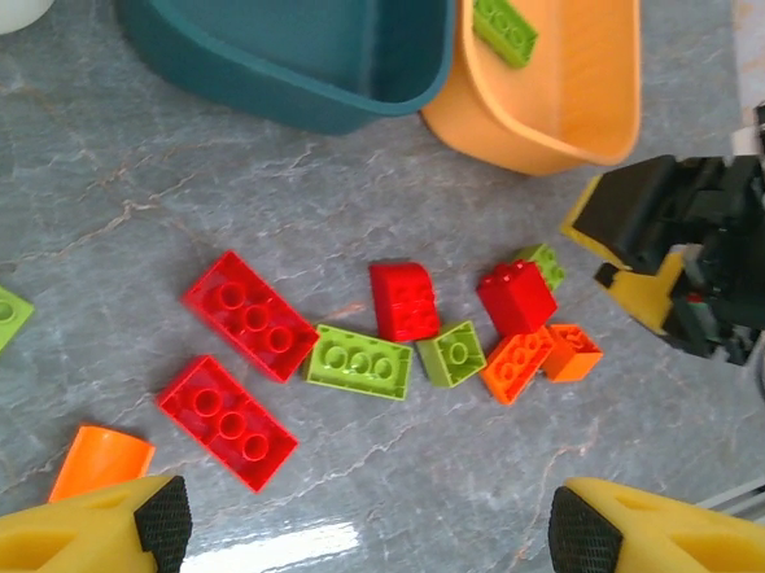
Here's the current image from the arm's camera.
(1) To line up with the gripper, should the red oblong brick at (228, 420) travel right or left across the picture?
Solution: right
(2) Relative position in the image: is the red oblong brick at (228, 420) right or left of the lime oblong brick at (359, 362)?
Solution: left
